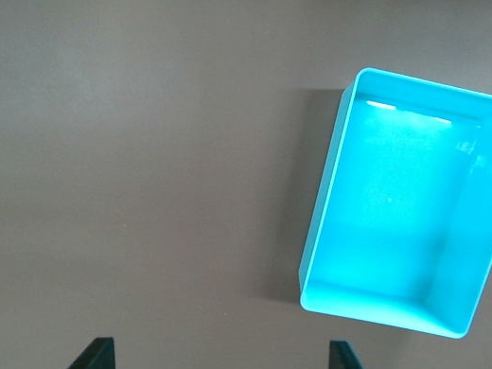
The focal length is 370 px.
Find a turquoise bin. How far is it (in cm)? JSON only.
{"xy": [429, 157], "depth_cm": 56.0}
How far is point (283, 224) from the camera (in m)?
0.578
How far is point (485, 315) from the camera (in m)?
0.607
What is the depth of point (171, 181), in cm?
56.4
